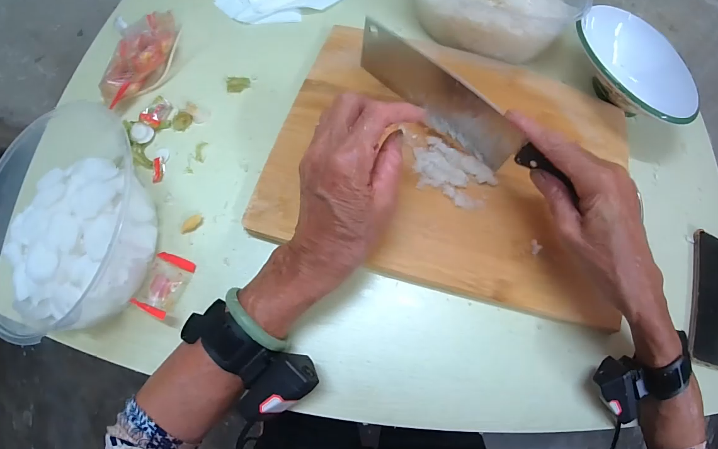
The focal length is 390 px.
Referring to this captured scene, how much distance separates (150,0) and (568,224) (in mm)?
641

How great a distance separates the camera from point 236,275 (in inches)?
13.70

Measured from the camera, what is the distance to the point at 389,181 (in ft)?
0.930

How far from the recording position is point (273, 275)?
0.929ft

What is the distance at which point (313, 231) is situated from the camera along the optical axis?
278 millimetres

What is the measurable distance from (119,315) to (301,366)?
0.666ft

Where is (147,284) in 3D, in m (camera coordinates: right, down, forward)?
(-0.204, 0.056, 0.331)

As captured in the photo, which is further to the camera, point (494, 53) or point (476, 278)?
point (494, 53)

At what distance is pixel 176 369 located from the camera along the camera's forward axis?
0.892ft

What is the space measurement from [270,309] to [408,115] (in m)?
0.175

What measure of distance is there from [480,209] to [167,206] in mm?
311

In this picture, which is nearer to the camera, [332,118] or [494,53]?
[332,118]

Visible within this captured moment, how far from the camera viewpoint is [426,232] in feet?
1.103

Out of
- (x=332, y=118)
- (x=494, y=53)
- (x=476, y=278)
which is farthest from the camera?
(x=494, y=53)

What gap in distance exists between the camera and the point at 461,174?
0.350m

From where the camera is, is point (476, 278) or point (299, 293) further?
point (476, 278)

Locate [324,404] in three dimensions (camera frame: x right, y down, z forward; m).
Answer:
(-0.030, 0.153, 0.304)

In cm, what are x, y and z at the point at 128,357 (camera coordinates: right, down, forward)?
(-22.1, 12.5, 31.0)

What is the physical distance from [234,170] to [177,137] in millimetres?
89

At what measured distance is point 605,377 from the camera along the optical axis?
0.258 m

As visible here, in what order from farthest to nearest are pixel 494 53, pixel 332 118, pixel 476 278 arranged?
1. pixel 494 53
2. pixel 476 278
3. pixel 332 118

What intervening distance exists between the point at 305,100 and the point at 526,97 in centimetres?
24.3

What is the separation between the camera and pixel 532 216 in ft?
1.121
